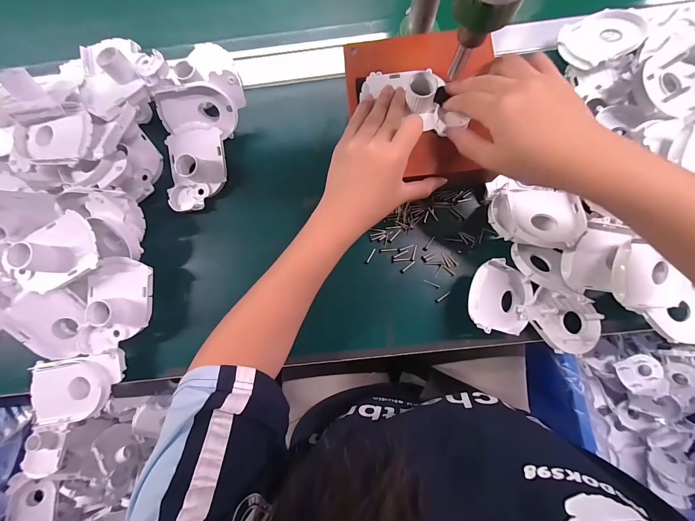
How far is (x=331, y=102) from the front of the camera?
39.3 centimetres

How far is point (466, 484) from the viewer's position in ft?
0.65

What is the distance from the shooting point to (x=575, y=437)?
0.48 meters

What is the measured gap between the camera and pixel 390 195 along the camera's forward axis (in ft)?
0.89

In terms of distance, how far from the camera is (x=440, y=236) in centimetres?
35.0

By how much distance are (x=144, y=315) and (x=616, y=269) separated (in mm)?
480

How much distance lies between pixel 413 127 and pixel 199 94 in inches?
9.91

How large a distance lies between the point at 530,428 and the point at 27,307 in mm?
498

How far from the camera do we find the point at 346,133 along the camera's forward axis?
27.9 centimetres

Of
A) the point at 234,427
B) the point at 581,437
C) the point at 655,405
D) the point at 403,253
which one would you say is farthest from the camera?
the point at 655,405

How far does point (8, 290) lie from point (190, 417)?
260mm

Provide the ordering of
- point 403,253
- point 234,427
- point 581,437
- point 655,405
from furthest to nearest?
point 655,405
point 581,437
point 403,253
point 234,427

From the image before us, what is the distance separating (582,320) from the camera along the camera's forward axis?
32.2 cm

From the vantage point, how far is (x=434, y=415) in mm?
265

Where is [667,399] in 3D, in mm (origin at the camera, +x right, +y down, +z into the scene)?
(672, 293, 630)

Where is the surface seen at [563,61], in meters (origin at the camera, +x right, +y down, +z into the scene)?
(0.263, -0.243, 0.366)

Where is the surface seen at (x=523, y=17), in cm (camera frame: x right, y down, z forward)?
(49.2, -68.0, 84.0)

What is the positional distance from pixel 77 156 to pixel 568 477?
50.1 centimetres

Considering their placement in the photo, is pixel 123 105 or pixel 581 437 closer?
pixel 123 105

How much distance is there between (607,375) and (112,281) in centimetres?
89.5

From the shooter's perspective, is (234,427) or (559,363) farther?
(559,363)

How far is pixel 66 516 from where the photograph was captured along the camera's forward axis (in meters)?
0.54

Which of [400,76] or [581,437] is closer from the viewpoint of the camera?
[400,76]
